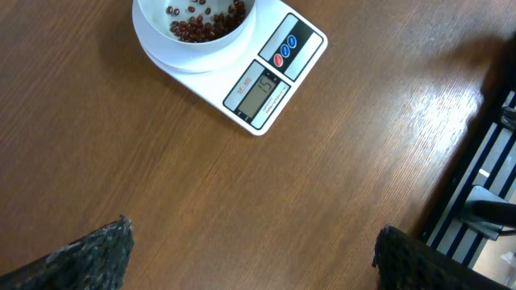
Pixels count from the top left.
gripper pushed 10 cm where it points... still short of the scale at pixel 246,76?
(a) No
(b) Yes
b
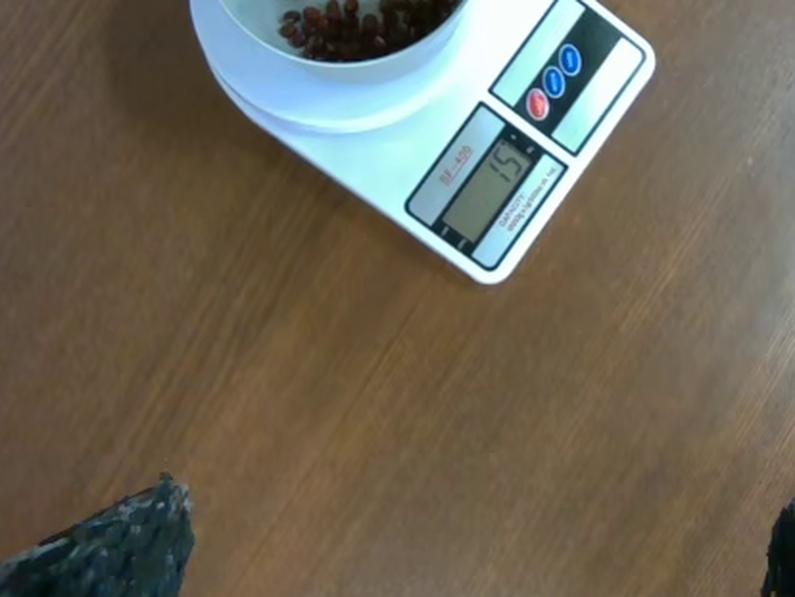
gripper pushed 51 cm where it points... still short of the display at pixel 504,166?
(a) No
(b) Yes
a
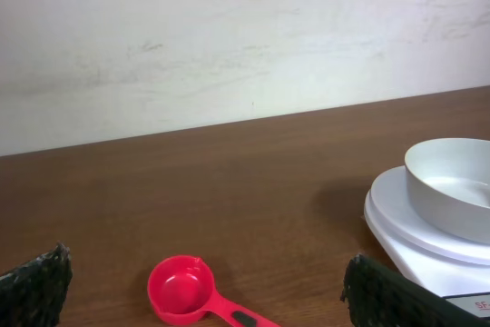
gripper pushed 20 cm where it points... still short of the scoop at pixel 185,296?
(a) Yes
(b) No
b
